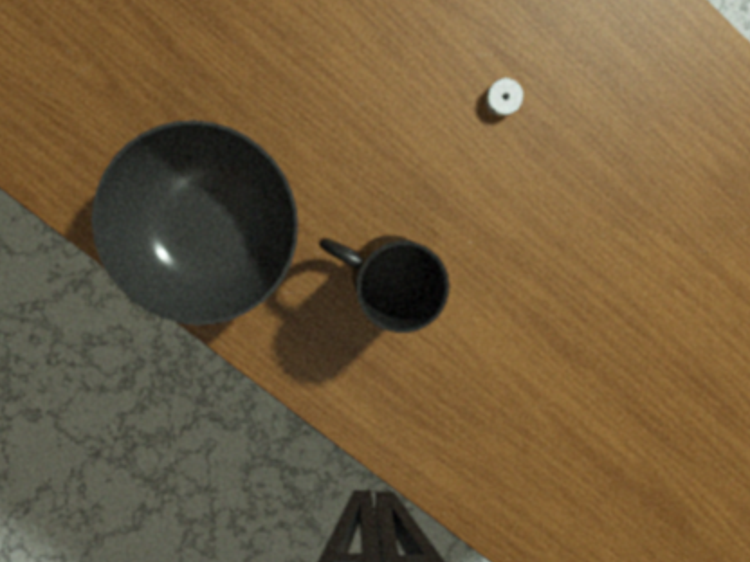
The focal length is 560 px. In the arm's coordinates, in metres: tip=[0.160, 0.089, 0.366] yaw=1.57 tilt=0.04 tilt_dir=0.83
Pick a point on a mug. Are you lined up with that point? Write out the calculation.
Mug: at (395, 281)
Going straight down, the gripper lands at: (339, 286)
Error right in the picture ≈ 0.051 m
Error up in the picture ≈ 0.006 m
Picture right, in the arm's axes = (cos(yaw), sin(yaw)) = (cos(1.57), sin(1.57)) = (0.001, 1.000)
Picture up, in the arm's axes = (-sin(yaw), cos(yaw)) = (-1.000, 0.001)
Move = error right * picture right + error up * picture up = 0.051 * (0.001, 1.000) + 0.006 * (-1.000, 0.001) = (-0.006, 0.051) m
Goal = tip + move = (0.160, 0.089) + (-0.006, 0.051) = (0.154, 0.140) m
Distance to move = sqrt((-0.006)^2 + 0.051^2) = 0.051 m
Lined up (within 0.02 m)? 0.051 >= 0.02, so no
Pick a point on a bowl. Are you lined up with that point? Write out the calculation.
Bowl: at (195, 222)
Going straight down, the gripper lands at: (339, 286)
Error right in the picture ≈ -0.129 m
Error up in the picture ≈ 0.053 m
Picture right, in the arm's axes = (cos(yaw), sin(yaw)) = (cos(1.57), sin(1.57)) = (0.001, 1.000)
Picture up, in the arm's axes = (-sin(yaw), cos(yaw)) = (-1.000, 0.001)
Move = error right * picture right + error up * picture up = -0.129 * (0.001, 1.000) + 0.053 * (-1.000, 0.001) = (-0.053, -0.129) m
Goal = tip + move = (0.160, 0.089) + (-0.053, -0.129) = (0.107, -0.040) m
Distance to move = sqrt((-0.053)^2 + (-0.129)^2) = 0.139 m
Lined up (within 0.02 m)? 0.139 >= 0.02, so no
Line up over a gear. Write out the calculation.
Gear: at (509, 92)
Going straight down, the gripper lands at: (339, 286)
Error right in the picture ≈ 0.140 m
Error up in the picture ≈ 0.175 m
Picture right, in the arm's axes = (cos(yaw), sin(yaw)) = (cos(1.57), sin(1.57)) = (0.001, 1.000)
Picture up, in the arm's axes = (-sin(yaw), cos(yaw)) = (-1.000, 0.001)
Move = error right * picture right + error up * picture up = 0.140 * (0.001, 1.000) + 0.175 * (-1.000, 0.001) = (-0.175, 0.140) m
Goal = tip + move = (0.160, 0.089) + (-0.175, 0.140) = (-0.015, 0.229) m
Distance to move = sqrt((-0.175)^2 + 0.140^2) = 0.224 m
Already lined up (within 0.02 m)? 0.224 >= 0.02, so no
